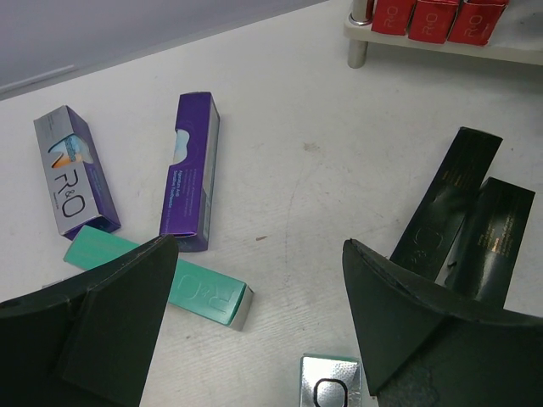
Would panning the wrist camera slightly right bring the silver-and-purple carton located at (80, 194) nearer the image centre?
no

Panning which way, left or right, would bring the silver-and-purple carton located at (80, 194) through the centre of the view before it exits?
left

